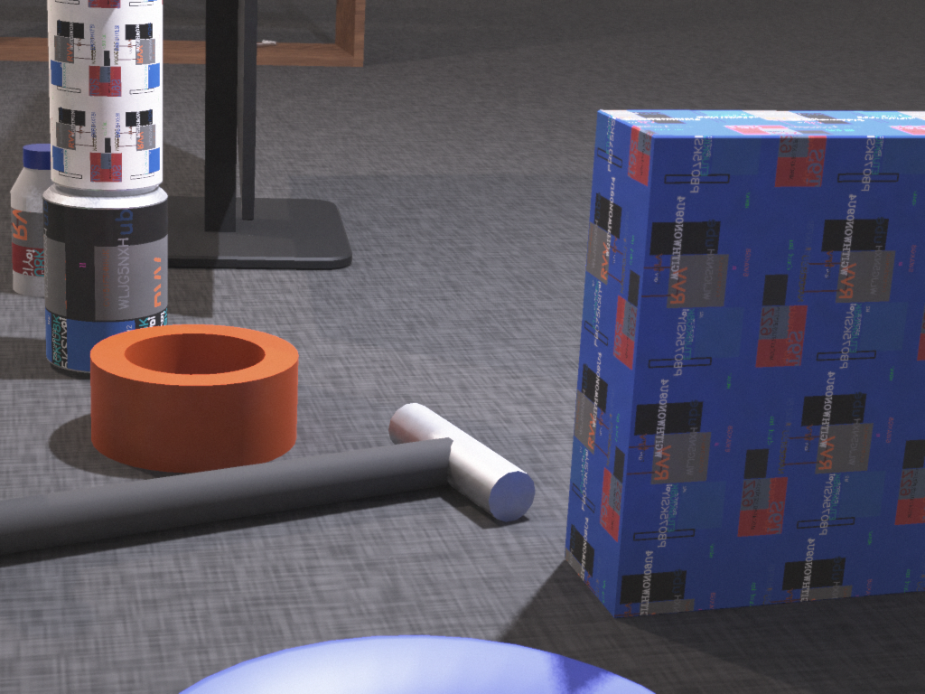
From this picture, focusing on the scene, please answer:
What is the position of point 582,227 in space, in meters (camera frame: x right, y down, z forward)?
(0.106, -0.106, 1.483)

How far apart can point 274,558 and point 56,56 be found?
0.365m

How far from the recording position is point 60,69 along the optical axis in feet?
3.188

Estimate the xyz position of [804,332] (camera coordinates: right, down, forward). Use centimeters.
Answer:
(14.6, -0.6, 71.6)

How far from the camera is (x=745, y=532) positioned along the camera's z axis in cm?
73.7

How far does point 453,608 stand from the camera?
0.733 meters

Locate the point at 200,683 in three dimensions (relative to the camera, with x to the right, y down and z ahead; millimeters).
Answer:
(-96, 123, 610)

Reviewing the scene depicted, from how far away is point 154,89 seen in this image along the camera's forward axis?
38.90 inches

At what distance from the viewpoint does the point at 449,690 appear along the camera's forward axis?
636mm

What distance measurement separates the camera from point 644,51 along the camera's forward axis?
9.233 feet

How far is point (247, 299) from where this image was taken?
3.931 ft

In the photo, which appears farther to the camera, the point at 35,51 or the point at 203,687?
the point at 35,51

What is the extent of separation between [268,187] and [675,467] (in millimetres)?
927

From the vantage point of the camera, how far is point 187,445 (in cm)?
86.6

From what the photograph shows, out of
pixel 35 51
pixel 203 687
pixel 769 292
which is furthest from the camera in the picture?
pixel 35 51

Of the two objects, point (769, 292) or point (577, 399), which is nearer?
point (769, 292)

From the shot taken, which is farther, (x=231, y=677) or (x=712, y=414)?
(x=712, y=414)

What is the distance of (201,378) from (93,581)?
0.158 metres

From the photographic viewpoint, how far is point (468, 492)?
2.756ft

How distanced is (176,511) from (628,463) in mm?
221

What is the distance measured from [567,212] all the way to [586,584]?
811 millimetres

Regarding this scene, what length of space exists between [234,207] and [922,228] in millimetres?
739

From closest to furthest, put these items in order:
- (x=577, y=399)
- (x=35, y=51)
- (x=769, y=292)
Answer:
(x=769, y=292)
(x=577, y=399)
(x=35, y=51)
